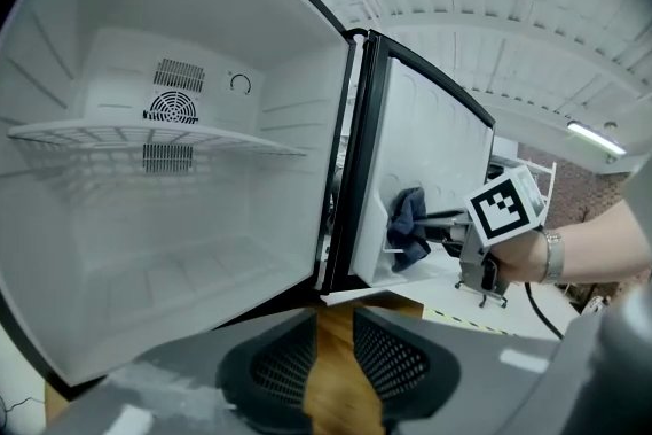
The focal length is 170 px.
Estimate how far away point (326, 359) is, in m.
0.199
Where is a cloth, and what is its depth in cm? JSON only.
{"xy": [408, 226], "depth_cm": 26.0}
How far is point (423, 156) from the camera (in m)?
0.290
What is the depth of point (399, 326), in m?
0.070
